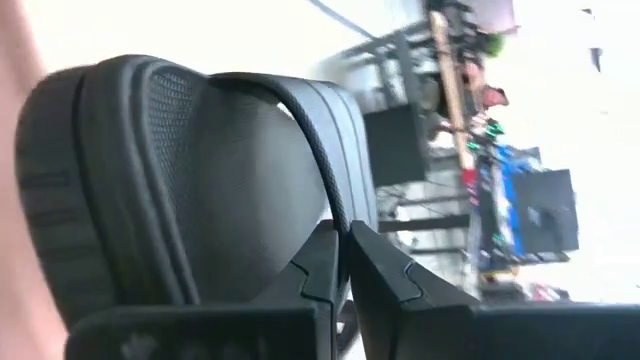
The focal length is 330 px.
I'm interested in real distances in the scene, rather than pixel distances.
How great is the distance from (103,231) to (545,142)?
153.44 inches

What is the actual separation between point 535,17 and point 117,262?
404.6cm

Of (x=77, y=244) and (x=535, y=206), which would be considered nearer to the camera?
(x=77, y=244)

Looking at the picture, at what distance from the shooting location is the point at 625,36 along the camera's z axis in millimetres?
2897

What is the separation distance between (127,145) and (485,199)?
3043 millimetres

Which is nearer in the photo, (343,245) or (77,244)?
(77,244)

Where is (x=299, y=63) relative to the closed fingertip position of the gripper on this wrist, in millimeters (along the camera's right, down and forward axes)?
(-134, -779, 2046)

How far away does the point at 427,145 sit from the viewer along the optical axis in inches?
95.57

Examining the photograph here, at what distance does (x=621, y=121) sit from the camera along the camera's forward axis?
2.967m

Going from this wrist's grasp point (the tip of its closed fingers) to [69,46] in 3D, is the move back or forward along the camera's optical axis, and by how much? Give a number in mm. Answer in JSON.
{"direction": "forward", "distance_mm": 48}

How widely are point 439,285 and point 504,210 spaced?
3.073 metres

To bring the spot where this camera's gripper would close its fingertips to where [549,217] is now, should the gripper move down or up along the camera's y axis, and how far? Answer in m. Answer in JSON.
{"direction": "down", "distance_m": 0.295}

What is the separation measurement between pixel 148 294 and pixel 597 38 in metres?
4.105

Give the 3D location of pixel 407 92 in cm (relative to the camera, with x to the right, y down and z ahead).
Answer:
(73.1, -70.5, 266.8)

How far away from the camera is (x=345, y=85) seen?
9.100 feet

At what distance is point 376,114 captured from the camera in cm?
247.7

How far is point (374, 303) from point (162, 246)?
0.053m

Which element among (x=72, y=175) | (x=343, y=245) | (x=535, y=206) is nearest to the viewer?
(x=72, y=175)

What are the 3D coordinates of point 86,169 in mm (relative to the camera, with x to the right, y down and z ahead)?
(-54, -2, 75)

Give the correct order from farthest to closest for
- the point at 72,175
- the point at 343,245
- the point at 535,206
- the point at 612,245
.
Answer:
1. the point at 612,245
2. the point at 535,206
3. the point at 343,245
4. the point at 72,175

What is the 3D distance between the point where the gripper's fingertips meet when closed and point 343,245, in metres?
0.010

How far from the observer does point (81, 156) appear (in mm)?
75

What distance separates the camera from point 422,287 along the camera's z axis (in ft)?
0.210

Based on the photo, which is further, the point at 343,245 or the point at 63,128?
the point at 343,245

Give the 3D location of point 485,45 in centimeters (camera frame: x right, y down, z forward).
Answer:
(147.6, -117.5, 285.5)

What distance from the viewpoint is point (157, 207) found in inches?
3.19

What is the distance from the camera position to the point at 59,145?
0.248 feet
